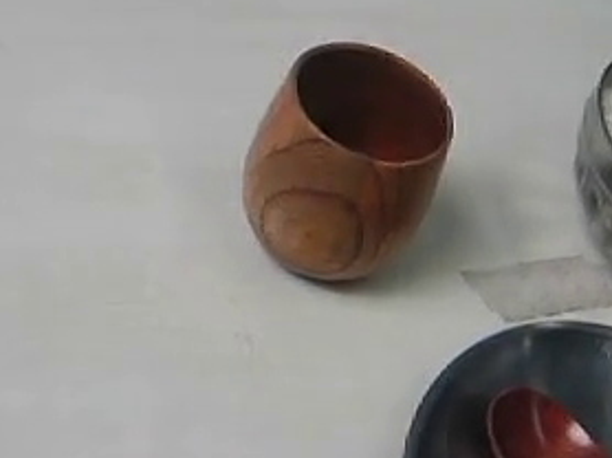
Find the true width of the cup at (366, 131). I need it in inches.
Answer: 2.7
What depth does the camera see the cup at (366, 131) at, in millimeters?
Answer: 449
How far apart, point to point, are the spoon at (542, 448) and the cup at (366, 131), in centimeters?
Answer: 14.7
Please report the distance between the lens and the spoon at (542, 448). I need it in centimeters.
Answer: 41.7
